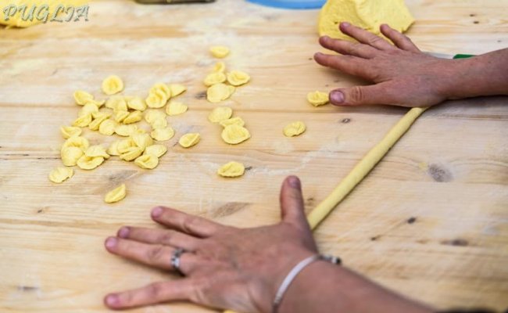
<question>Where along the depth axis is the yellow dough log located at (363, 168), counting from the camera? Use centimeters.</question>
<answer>around 102.8 centimeters</answer>
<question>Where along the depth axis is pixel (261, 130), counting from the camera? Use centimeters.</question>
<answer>around 113.0 centimeters</answer>
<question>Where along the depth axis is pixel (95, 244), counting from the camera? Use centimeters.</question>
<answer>around 99.8 centimeters</answer>
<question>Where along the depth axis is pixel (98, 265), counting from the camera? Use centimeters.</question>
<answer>around 97.5 centimeters</answer>
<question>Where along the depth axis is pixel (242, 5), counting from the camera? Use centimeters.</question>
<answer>around 145.1 centimeters</answer>
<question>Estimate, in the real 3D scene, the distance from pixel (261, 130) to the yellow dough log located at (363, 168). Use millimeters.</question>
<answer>around 163 millimeters</answer>
